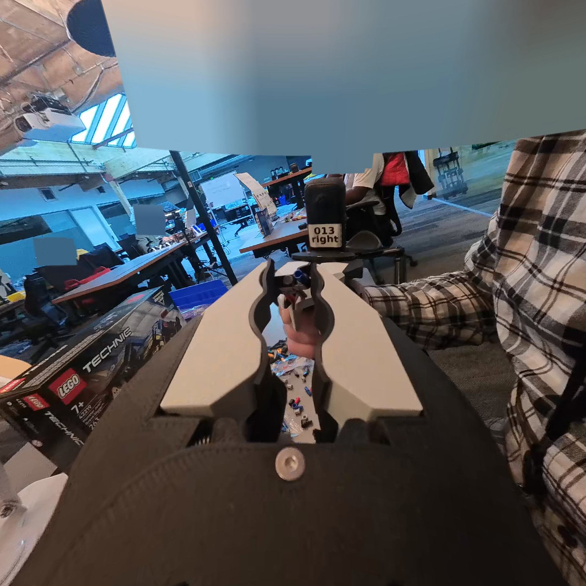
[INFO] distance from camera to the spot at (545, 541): 196 mm
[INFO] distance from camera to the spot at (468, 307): 356 mm
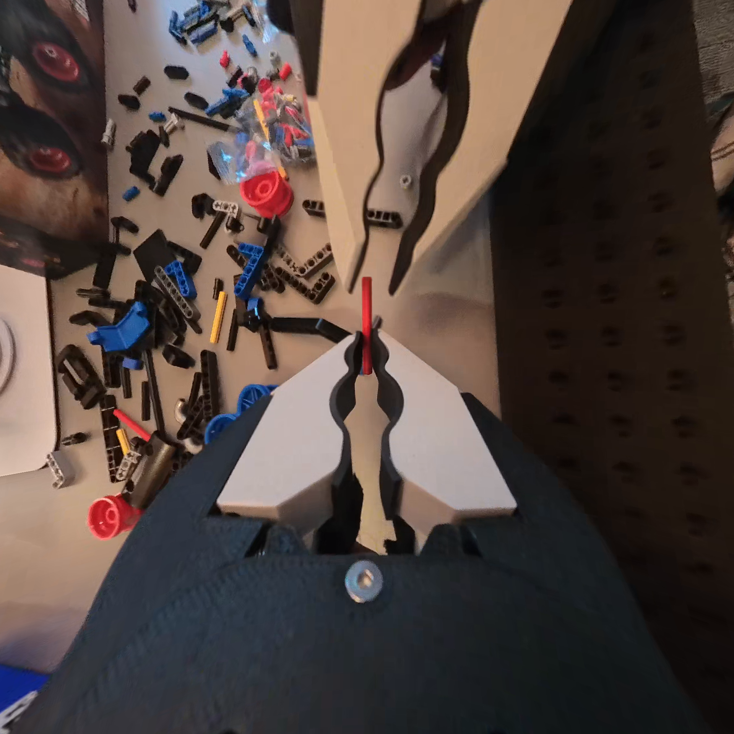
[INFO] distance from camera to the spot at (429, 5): 104 mm
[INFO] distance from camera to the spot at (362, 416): 201 mm
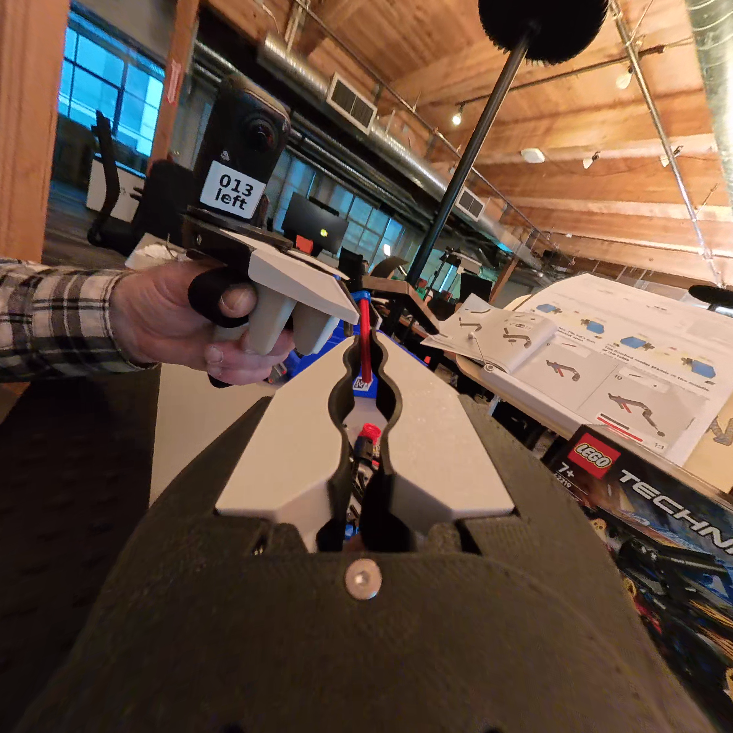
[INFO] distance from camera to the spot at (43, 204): 546 mm
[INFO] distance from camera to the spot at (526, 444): 2110 mm
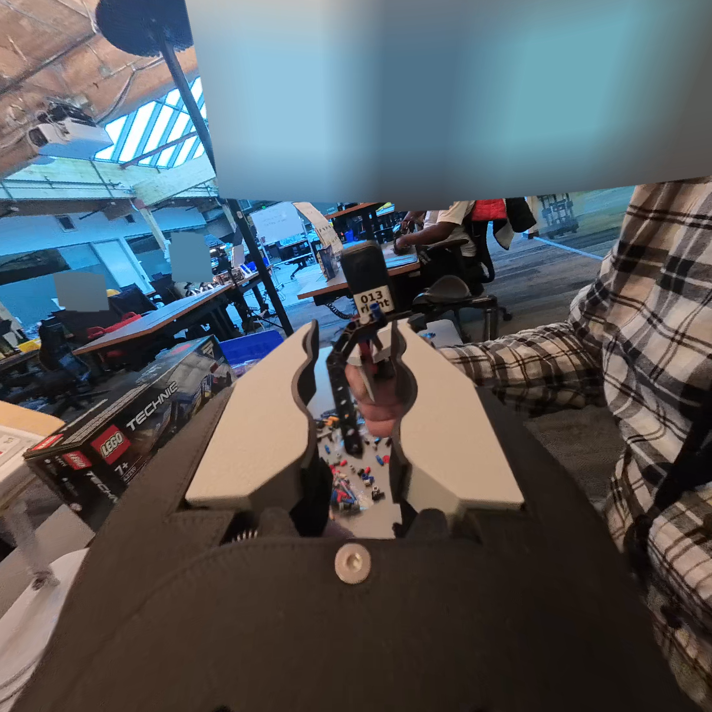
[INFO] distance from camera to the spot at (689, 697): 181 mm
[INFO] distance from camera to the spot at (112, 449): 299 mm
